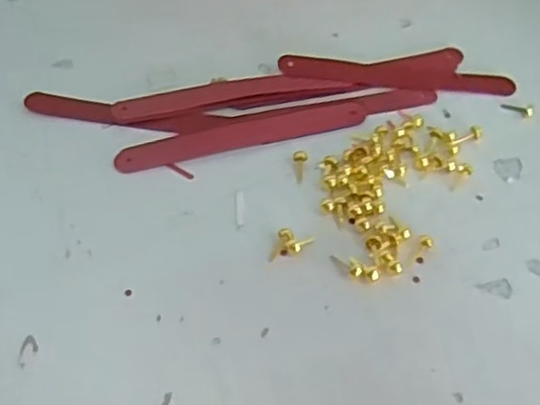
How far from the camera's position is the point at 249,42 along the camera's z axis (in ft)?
1.234

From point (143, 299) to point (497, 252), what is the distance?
6.34 inches

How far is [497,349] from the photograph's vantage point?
271mm

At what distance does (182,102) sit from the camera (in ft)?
1.126

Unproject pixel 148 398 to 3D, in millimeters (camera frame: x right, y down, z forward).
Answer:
(-47, 76, 249)

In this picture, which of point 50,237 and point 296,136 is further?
point 296,136

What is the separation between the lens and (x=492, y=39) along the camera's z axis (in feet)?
1.277

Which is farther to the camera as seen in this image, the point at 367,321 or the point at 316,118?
the point at 316,118

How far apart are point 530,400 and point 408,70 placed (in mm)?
191

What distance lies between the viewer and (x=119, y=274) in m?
0.281

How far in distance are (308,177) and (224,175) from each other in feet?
0.136

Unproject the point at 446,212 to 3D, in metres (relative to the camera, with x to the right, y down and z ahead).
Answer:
(0.084, 0.005, 0.313)

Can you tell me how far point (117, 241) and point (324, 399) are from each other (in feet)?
0.376

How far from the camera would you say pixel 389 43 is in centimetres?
38.7

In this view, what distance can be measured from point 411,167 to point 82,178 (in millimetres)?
163

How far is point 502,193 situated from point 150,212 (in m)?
0.170

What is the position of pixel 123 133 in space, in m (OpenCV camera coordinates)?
(-0.075, -0.035, 0.330)

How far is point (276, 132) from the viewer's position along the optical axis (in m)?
0.335

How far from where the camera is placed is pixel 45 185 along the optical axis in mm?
307

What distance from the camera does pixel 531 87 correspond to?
368 millimetres

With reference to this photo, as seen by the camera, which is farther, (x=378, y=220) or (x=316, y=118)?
(x=316, y=118)
